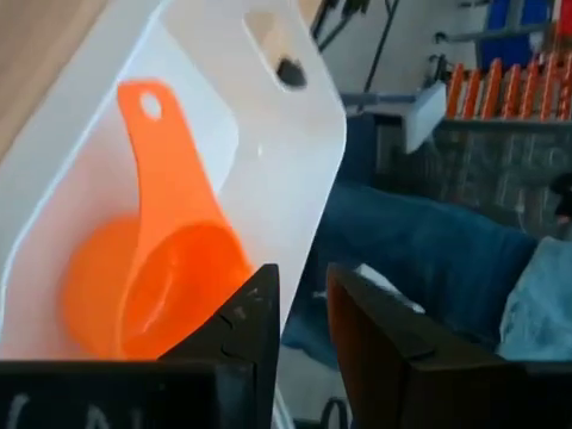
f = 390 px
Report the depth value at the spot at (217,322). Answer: 7 cm.
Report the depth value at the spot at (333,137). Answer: 24 cm.
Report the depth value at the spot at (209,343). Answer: 6 cm.
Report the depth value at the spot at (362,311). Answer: 8 cm.
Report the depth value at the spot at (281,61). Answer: 32 cm.
